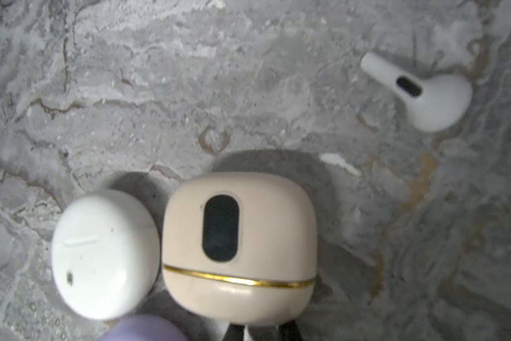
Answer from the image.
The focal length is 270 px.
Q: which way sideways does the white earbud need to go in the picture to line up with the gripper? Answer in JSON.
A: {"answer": "left"}
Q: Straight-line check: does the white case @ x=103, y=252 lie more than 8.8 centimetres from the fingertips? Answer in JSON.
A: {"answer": false}
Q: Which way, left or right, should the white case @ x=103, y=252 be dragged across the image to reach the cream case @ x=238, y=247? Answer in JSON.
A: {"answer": "right"}
